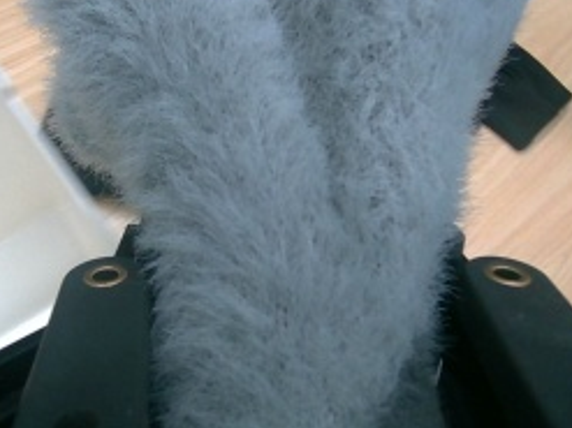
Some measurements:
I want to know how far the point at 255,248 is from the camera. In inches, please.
I'd say 2.8 inches.
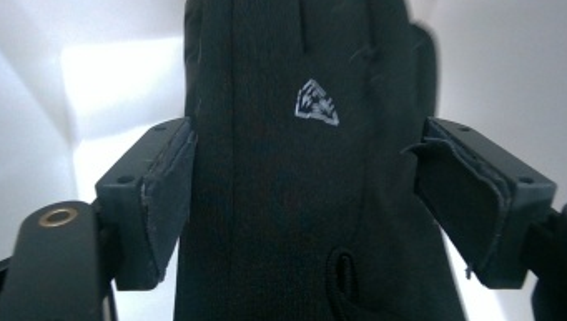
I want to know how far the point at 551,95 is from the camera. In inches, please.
I'd say 9.8 inches.
